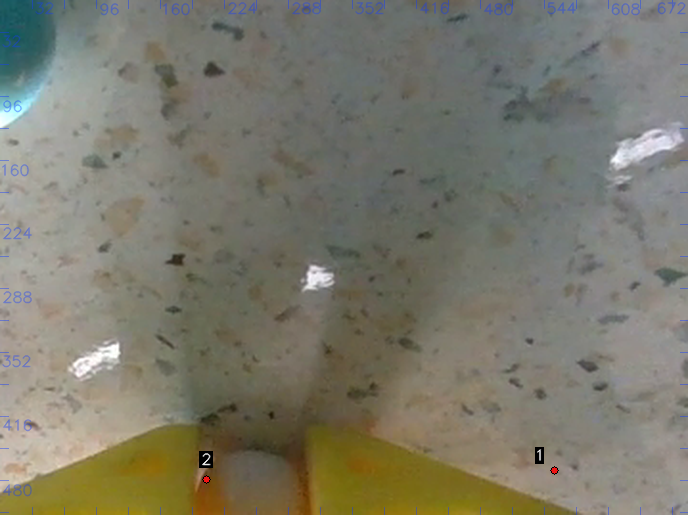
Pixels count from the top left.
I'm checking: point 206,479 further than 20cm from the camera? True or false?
false
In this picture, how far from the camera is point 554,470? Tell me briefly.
I'd estimate 9.5cm.
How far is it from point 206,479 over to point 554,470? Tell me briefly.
Best guess: 4.1cm.
